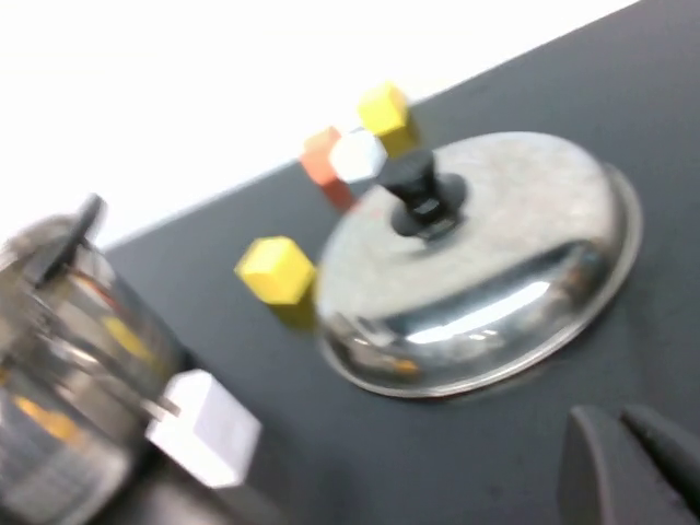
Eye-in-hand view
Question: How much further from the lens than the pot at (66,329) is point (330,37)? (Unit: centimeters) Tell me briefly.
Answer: Depth-wise, point (330,37) exceeds the pot at (66,329) by 21.6 cm.

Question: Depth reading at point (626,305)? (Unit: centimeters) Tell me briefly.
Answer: Relative to the camera, point (626,305) sits at a depth of 35.1 cm.

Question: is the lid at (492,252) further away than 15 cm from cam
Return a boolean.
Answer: True

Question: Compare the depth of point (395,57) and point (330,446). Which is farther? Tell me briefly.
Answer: Out of point (395,57) and point (330,446), the one further from the camera is point (395,57).

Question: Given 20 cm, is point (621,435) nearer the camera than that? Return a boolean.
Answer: True

